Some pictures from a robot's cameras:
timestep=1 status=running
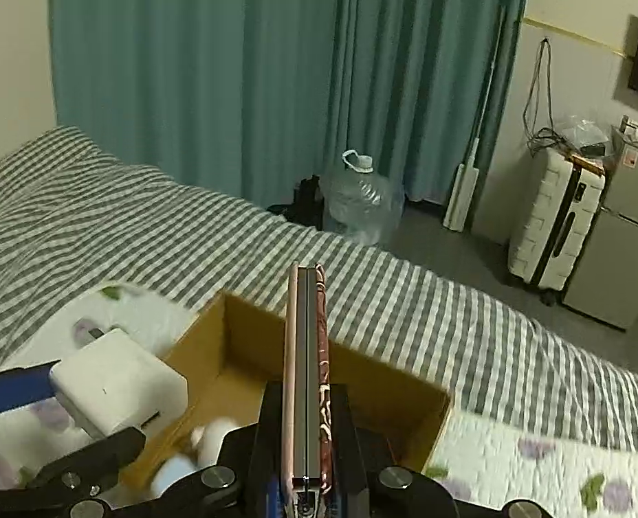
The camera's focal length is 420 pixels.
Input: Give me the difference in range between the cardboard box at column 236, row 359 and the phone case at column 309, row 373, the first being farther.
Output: 34.4 cm
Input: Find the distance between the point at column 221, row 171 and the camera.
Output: 161.7 cm
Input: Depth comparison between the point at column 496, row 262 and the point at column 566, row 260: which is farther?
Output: the point at column 496, row 262
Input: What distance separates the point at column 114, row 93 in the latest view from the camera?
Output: 108.2 cm
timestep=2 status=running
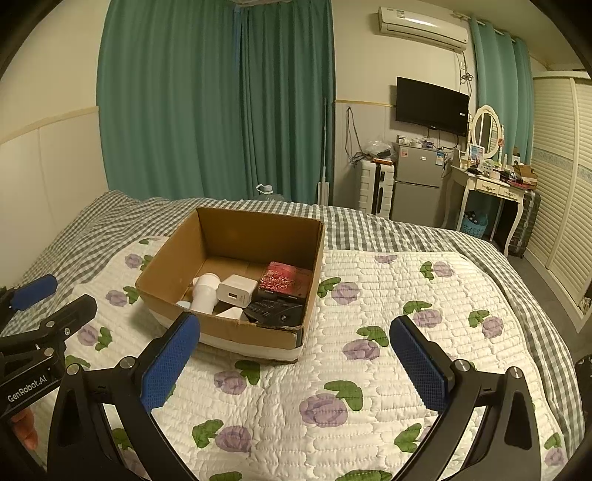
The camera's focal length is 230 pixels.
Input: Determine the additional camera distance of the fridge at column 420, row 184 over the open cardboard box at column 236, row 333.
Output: 137.0 cm
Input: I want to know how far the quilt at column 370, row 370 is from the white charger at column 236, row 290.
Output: 20.8 cm
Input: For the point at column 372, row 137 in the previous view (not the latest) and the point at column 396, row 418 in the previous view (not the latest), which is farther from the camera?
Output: the point at column 372, row 137 in the previous view (not the latest)
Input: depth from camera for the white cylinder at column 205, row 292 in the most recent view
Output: 31.2 cm
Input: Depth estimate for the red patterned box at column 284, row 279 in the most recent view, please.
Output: 33.3 cm
